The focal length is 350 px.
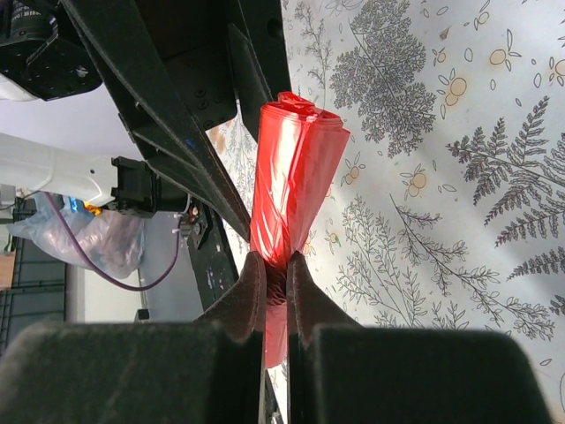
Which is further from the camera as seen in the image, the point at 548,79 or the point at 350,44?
the point at 350,44

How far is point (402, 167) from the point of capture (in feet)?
0.78

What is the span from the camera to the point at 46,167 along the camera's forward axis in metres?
0.43

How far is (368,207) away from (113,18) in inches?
7.90

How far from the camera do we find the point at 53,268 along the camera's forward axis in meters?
2.25

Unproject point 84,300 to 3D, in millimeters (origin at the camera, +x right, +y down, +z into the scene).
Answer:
(-1252, 535, 2168)

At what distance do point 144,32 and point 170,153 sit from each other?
5.2 cm

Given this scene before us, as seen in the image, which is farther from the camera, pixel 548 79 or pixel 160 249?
pixel 160 249

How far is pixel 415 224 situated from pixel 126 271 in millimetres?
935

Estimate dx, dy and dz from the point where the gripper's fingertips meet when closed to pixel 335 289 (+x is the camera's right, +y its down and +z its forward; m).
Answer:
(0.045, 0.043, 0.144)

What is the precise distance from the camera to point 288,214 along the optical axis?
123 millimetres

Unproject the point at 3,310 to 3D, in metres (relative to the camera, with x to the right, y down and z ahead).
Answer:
(-1.663, 0.562, 2.039)

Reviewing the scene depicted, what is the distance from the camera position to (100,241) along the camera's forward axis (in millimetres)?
890

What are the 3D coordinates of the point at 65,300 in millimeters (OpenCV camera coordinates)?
(-1403, 548, 2219)

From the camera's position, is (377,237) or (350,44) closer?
(377,237)

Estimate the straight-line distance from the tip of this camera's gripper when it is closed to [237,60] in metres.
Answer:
0.10

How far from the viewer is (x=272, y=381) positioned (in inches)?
14.73

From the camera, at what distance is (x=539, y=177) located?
16.9 centimetres

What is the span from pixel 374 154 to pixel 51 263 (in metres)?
2.57

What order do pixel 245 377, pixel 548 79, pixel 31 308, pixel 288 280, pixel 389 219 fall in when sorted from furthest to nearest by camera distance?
1. pixel 31 308
2. pixel 389 219
3. pixel 548 79
4. pixel 288 280
5. pixel 245 377

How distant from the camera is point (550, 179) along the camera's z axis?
165mm

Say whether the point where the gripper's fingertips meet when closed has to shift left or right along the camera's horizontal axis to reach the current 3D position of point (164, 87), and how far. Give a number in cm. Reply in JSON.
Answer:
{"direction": "left", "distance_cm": 4.5}

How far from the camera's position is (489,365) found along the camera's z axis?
31 mm

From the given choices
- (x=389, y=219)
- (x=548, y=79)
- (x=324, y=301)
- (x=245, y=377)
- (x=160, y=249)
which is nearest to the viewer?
(x=245, y=377)

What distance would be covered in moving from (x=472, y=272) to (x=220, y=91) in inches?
6.83

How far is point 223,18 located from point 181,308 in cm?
59.6

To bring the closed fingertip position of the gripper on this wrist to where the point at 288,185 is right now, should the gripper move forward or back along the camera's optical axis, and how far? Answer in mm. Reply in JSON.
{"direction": "back", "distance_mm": 30}
